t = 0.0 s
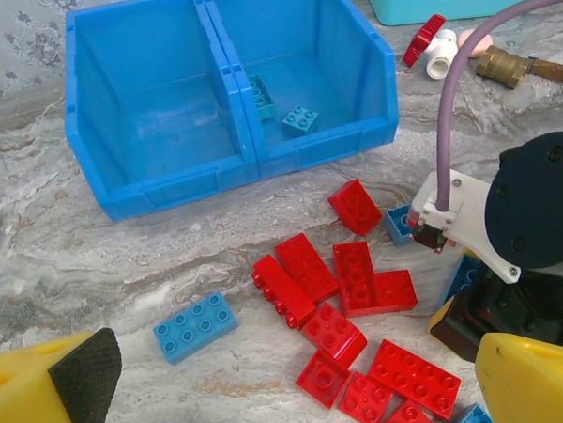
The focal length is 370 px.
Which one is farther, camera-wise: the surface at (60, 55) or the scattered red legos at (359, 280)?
The surface at (60, 55).
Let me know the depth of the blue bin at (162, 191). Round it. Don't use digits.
Thirty-five centimetres.
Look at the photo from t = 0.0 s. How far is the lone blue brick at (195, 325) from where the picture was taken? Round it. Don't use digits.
Thirty-one centimetres.
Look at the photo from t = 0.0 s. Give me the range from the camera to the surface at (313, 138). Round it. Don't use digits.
Thirty-seven centimetres.
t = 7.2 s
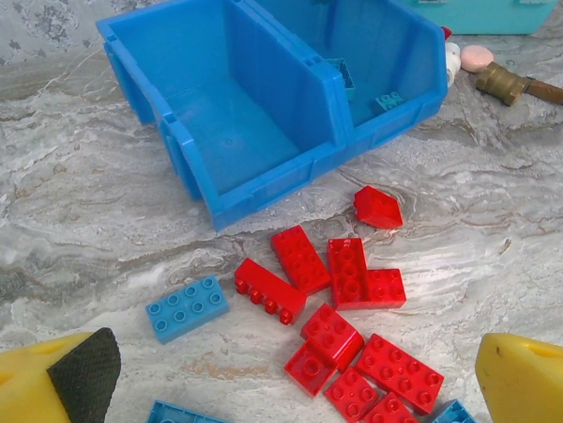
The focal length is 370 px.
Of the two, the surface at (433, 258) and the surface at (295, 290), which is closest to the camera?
The surface at (295, 290).
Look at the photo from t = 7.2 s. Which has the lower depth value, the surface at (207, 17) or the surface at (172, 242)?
The surface at (172, 242).
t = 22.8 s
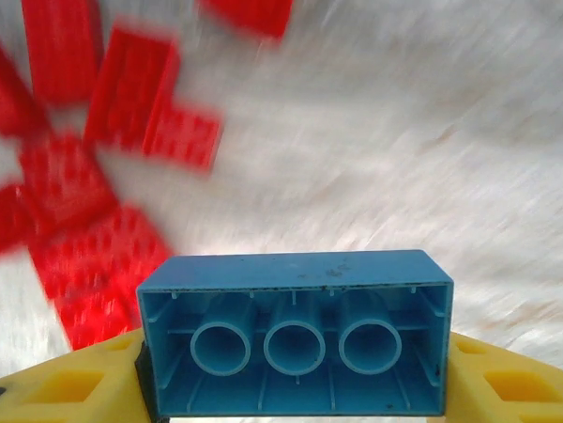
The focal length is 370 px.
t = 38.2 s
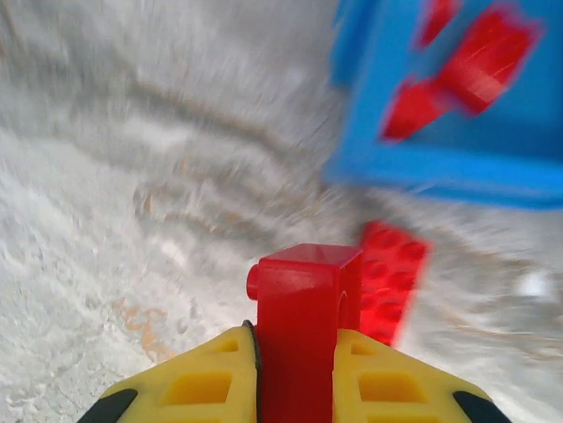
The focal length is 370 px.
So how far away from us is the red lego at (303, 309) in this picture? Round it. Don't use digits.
Eight centimetres.
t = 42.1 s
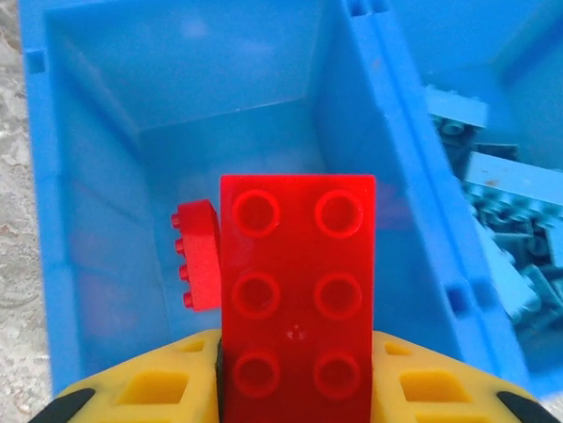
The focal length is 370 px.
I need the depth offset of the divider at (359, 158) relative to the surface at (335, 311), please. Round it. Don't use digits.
Twelve centimetres.
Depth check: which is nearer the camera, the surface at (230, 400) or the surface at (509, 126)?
The surface at (230, 400).
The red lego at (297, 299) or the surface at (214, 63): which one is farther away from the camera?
The surface at (214, 63).
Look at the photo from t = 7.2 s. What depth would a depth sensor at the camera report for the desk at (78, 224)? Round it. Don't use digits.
Thirty-eight centimetres.
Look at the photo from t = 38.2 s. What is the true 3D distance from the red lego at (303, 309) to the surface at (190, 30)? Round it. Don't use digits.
Eighteen centimetres.
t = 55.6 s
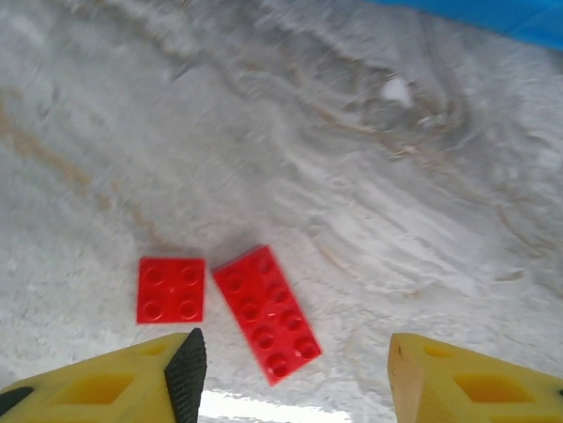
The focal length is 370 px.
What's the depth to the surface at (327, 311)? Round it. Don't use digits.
Twenty-one centimetres.
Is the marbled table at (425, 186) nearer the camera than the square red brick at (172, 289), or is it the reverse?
The square red brick.
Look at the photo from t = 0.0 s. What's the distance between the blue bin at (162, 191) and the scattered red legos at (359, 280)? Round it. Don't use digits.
Twenty centimetres.
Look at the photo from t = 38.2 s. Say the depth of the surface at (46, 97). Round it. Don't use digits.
Twenty centimetres.
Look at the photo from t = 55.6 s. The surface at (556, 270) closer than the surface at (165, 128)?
No.
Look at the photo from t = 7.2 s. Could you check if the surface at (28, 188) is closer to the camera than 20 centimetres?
No.
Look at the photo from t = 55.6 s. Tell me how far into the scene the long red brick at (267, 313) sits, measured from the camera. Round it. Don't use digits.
Eighteen centimetres.
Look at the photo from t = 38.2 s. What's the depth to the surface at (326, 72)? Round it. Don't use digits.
Twenty-one centimetres.
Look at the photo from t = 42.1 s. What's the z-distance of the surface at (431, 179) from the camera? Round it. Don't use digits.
Fifteen centimetres.
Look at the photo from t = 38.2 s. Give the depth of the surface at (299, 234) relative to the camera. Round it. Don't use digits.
Twenty centimetres.
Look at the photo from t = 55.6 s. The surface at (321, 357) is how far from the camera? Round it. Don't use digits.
Twenty-one centimetres.
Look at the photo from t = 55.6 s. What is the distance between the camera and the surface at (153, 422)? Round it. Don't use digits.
Six centimetres.
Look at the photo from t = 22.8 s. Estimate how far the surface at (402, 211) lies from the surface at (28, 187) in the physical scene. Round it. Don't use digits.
Twenty centimetres.
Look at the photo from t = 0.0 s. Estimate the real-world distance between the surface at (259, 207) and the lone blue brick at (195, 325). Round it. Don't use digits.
Fourteen centimetres.
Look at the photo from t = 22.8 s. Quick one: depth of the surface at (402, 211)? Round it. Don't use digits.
Twenty-two centimetres.
